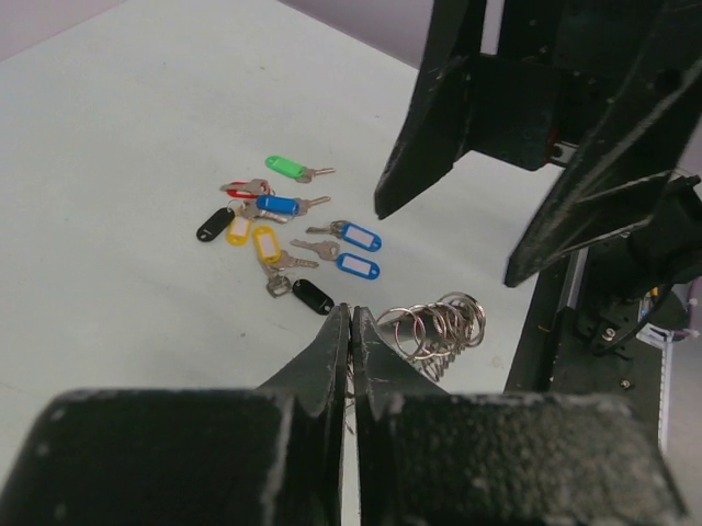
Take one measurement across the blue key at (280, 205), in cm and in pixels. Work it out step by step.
Physical span: about 4.8 cm
Edges: (255, 201), (299, 208)
Span in pixels = sqrt((299 - 255)^2 + (208 - 201)^2) = 45 px
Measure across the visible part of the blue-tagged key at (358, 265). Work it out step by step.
Physical span: about 4.8 cm
Edges: (337, 258), (379, 273)
Span in pixels = sqrt((379 - 337)^2 + (273 - 258)^2) = 45 px
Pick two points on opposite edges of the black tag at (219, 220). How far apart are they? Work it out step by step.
Physical span: about 4.7 cm
Edges: (200, 240), (231, 209)
Span in pixels = sqrt((231 - 200)^2 + (240 - 209)^2) = 44 px
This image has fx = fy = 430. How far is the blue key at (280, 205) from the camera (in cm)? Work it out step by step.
Distance from the camera = focal length * physical span / span in pixels = 430 * 4.8 / 45 = 45.9 cm
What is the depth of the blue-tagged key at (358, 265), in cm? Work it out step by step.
Distance from the camera = focal length * physical span / span in pixels = 430 * 4.8 / 45 = 45.9 cm
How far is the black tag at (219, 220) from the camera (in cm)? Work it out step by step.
Distance from the camera = focal length * physical span / span in pixels = 430 * 4.7 / 44 = 45.9 cm
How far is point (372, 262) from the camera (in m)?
0.467
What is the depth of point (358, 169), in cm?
54.1
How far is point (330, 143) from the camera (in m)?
0.556
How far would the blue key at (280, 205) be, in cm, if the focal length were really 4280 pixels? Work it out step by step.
Distance from the camera = focal length * physical span / span in pixels = 4280 * 4.8 / 45 = 456.5 cm
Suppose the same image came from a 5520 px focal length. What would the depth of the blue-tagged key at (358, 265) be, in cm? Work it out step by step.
Distance from the camera = focal length * physical span / span in pixels = 5520 * 4.8 / 45 = 588.8 cm
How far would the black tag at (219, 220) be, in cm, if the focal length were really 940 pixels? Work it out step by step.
Distance from the camera = focal length * physical span / span in pixels = 940 * 4.7 / 44 = 100.4 cm
